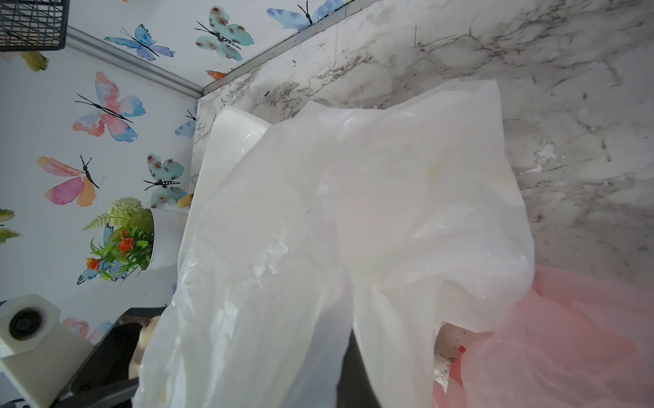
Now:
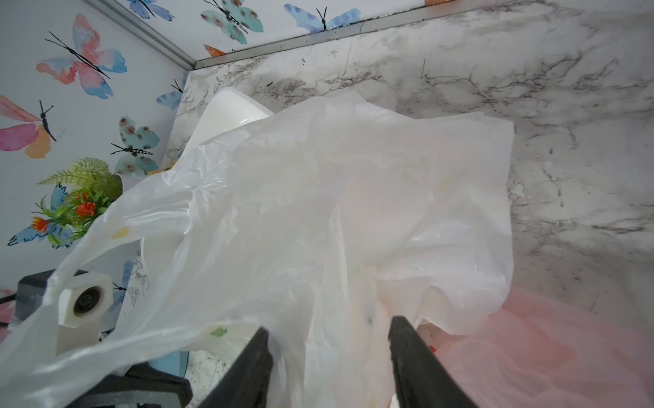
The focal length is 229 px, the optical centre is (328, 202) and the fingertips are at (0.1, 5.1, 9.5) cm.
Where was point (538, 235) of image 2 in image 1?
[580, 202]
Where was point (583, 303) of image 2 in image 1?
[650, 280]
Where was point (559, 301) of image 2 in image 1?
[616, 280]
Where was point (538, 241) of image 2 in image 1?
[582, 208]
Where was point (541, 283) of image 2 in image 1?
[592, 259]
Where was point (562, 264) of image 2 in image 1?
[619, 232]
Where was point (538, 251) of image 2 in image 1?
[583, 220]
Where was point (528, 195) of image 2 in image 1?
[561, 155]
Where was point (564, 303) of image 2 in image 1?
[621, 282]
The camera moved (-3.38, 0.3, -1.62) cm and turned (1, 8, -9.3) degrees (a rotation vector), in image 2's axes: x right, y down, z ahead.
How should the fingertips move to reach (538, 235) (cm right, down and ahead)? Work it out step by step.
Match in image 1: (580, 202)
Lens distortion: small
Corrected for the turn = (580, 202) rotated by (-1, -8, 9.3) degrees = (516, 239)
Shift in x = 516 - 538 = -22 px
Pixels from centre = 516 - 328 = 188 px
Depth = (focal length * move right - pixels from centre * move ahead) / shift = (229 * (-3.38) - 188 * (-1.62)) / (-22) = (-774.02 - (-304.56)) / (-22) = -469.46 / (-22) = 21.3 cm
Right of the camera ≈ 19.5 cm
Down from the camera ≈ 2.9 cm
Offset = (right, down, depth) - fingertips = (19.5, 2.9, 21.3) - (0.1, 5.1, 9.5) = (19.4, -2.2, 11.8) cm
Between the fingers? no
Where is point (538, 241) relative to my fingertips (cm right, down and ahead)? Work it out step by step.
Match in image 1: (582, 208)
Lens distortion: small
Corrected for the turn = (582, 208) rotated by (-1, -8, 9.3) degrees = (517, 245)
Shift in x = 517 - 538 = -21 px
Pixels from centre = 517 - 328 = 189 px
Depth = (focal length * move right - pixels from centre * move ahead) / shift = (229 * (-3.38) - 189 * (-1.62)) / (-21) = (-774.02 - (-306.18)) / (-21) = -467.84 / (-21) = 22.3 cm
Right of the camera ≈ 20.5 cm
Down from the camera ≈ 3.5 cm
Offset = (right, down, depth) - fingertips = (20.5, 3.5, 22.3) - (0.1, 5.1, 9.5) = (20.4, -1.6, 12.8) cm
Between the fingers? no
